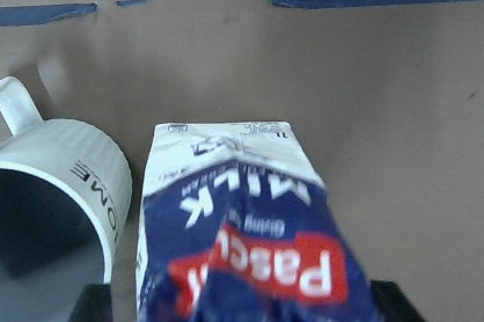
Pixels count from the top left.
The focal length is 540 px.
1. Robot self-check: advance 70mm in gripper direction; still short of the cup? (yes/no)
Yes.
2. Tell me the sideways offset of the cup relative to the end effector. (Unit: millimeters)
Left 110mm.
